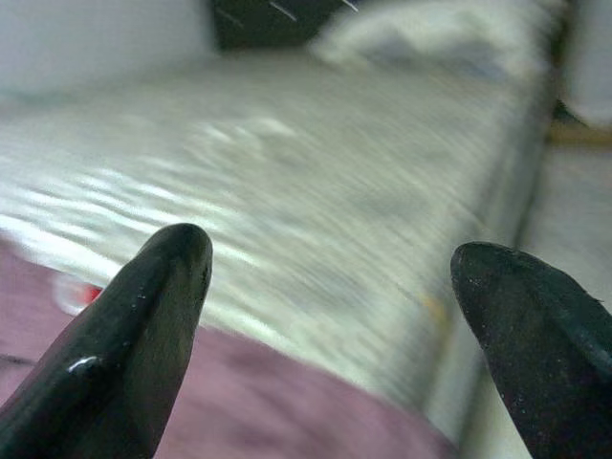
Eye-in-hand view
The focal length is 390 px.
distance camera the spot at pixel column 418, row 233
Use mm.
386

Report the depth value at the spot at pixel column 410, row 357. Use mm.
272

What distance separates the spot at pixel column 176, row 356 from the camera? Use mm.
79

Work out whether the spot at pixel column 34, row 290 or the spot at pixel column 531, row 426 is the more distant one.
spot at pixel column 34, row 290

